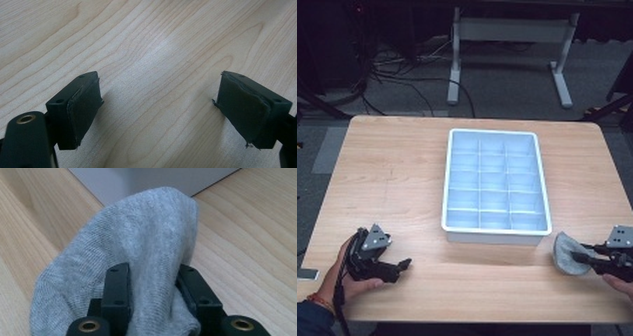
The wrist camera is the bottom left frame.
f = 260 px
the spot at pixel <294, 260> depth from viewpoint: 18.1 centimetres
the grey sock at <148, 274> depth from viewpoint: 8.3 centimetres
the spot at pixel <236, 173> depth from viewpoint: 23.1 centimetres
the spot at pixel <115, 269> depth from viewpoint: 9.4 centimetres
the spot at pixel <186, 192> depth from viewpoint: 19.9 centimetres
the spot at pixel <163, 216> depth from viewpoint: 10.0 centimetres
